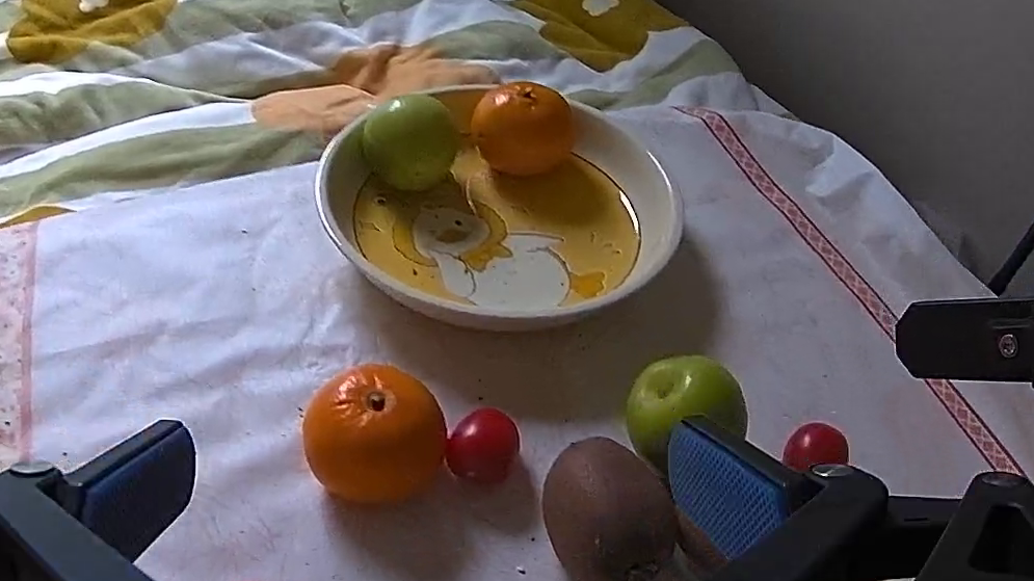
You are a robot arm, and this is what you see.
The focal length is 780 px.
Q1. For someone standing opposite the camera and facing it, is the green apple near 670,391 to their left or right of the orange near 376,432?
A1. left

Q2. Which way would a fan aimed from the green apple at the orange near 376,432 push the air, left or right as seen by the camera?
A2. left

